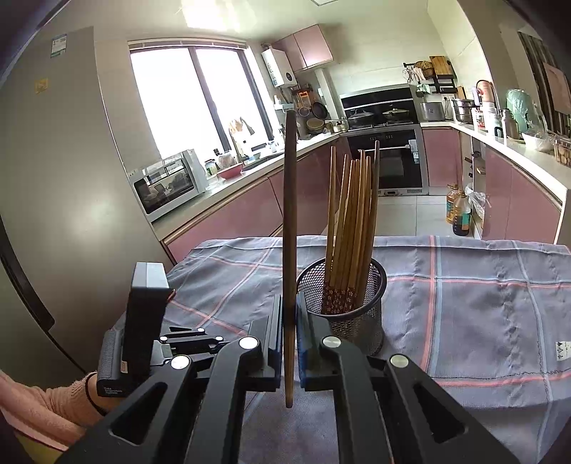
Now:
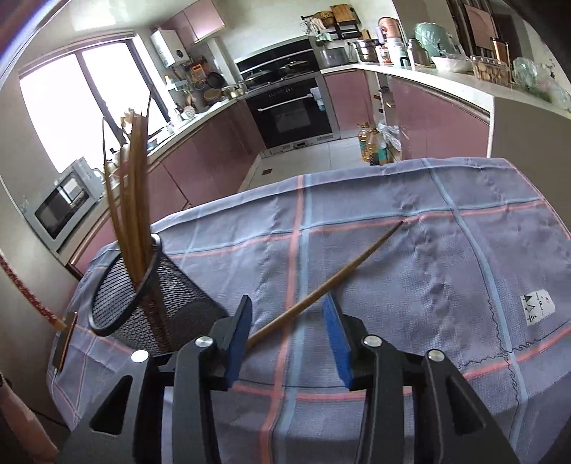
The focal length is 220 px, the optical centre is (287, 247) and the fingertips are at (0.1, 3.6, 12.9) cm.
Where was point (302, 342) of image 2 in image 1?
[437, 350]
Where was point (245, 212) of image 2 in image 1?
[388, 253]
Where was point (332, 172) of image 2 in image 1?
[454, 239]
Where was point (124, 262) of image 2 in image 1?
[325, 269]
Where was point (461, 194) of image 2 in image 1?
[534, 272]
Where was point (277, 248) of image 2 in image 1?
[420, 287]
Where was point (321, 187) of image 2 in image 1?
[447, 249]
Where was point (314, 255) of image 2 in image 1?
[445, 296]
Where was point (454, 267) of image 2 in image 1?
[523, 318]
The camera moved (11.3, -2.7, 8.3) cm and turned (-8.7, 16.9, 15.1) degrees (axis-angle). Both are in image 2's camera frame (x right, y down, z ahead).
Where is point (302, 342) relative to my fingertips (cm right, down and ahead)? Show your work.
Same point in image 1: (437, 350)
Lens distortion: too large to triangulate
Depth ≈ 15.1 cm
Right of the camera ≈ 1.1 cm
Down from the camera ≈ 7.0 cm
From the fingertips = (right, down, depth) − fingertips = (1.1, 7.0, 15.1) − (0.1, 3.6, 12.9) = (1.0, 3.4, 2.2) cm
Would the fingertips close on that exact spot? no
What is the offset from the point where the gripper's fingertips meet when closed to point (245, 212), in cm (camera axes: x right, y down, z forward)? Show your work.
Same point in image 1: (388, 253)
Lens distortion: too large to triangulate
Depth ≈ 28.8 cm
Right of the camera = (x − centre x) × depth / focal length = (245 − 287) × 28.8 / 220 = -5.5 cm
Down from the camera = (y − centre y) × depth / focal length = (212 − 247) × 28.8 / 220 = -4.6 cm
From the fingertips = (right, down, depth) − fingertips = (-5.5, -4.6, 28.8) − (0.1, 3.6, 12.9) = (-5.6, -8.2, 15.9) cm
Would the fingertips close on that exact spot? no
